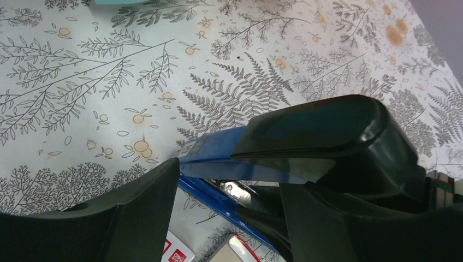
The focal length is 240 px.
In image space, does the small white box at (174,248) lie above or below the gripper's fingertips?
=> The small white box at (174,248) appears below the gripper's fingertips in the image.
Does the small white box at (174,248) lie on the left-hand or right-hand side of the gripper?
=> My answer: left.
